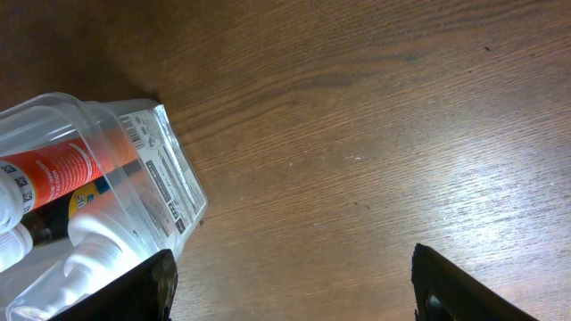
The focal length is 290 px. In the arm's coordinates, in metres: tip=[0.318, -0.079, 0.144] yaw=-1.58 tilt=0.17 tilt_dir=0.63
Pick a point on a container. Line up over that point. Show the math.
Container: at (139, 219)
Going straight down, the gripper lands at: (302, 148)
Offset right in the picture ≈ -0.092 m
Offset up in the picture ≈ -0.023 m
Picture right, in the arm's axes = (cos(yaw), sin(yaw)) = (cos(-1.58), sin(-1.58)) = (-0.009, -1.000)
Picture up, in the arm's axes = (-sin(yaw), cos(yaw)) = (1.000, -0.009)
Move = offset right × picture right + offset up × picture up = -0.092 × (-0.009, -1.000) + (-0.023) × (1.000, -0.009) = (-0.022, 0.092) m
Target = tip + move = (0.318, -0.079) + (-0.022, 0.092) = (0.296, 0.013) m
Distance to move = √((-0.022)² + 0.092²) = 0.095 m
Already lined up (within 0.02 m)? 0.095 ≥ 0.02, so no
